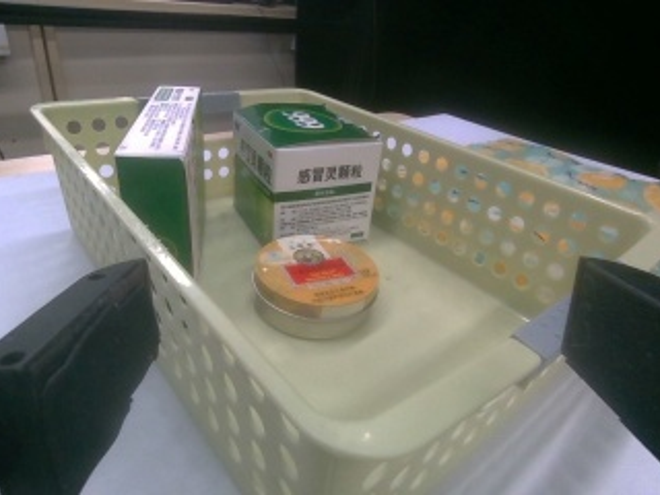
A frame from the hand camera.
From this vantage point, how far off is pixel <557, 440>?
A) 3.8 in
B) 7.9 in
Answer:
B)
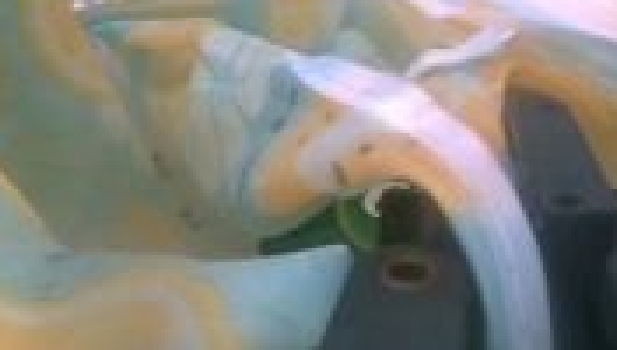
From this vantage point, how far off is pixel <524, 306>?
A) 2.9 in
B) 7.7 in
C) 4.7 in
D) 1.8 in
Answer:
A)
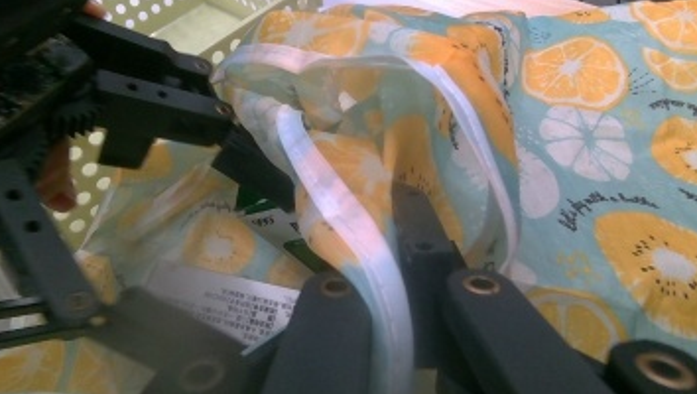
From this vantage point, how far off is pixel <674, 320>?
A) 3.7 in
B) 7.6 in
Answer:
B)
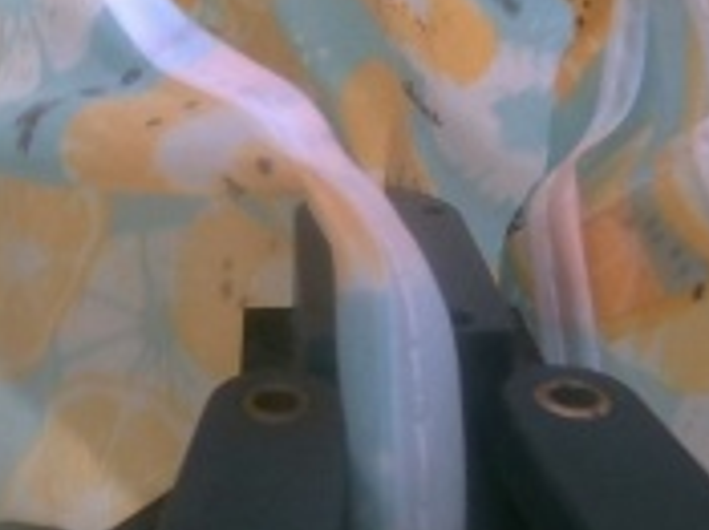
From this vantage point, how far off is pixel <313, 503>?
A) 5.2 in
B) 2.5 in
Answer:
B)
